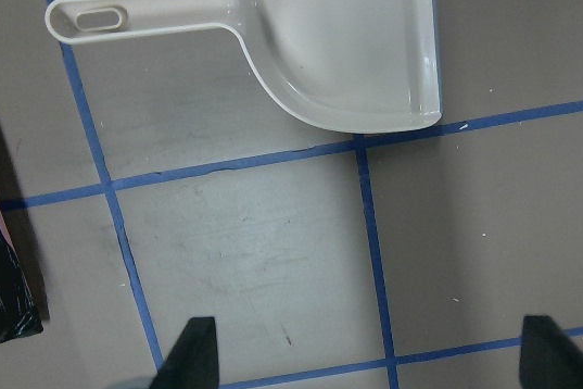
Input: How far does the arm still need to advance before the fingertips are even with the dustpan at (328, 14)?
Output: 12.2 in
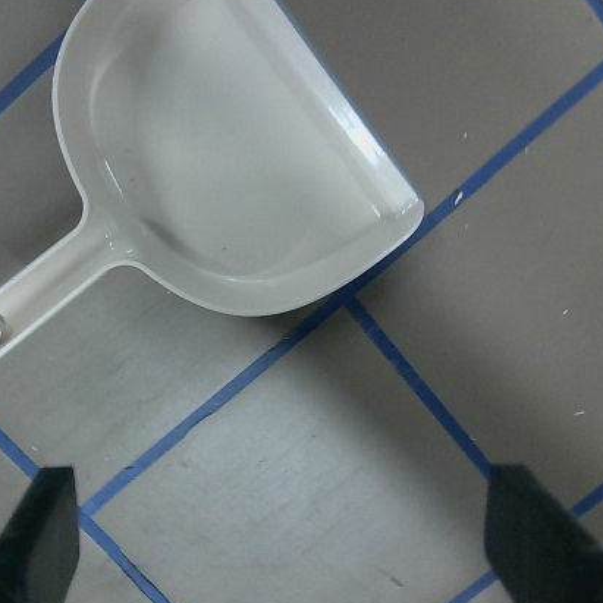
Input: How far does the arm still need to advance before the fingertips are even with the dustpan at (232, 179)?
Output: 11.7 in
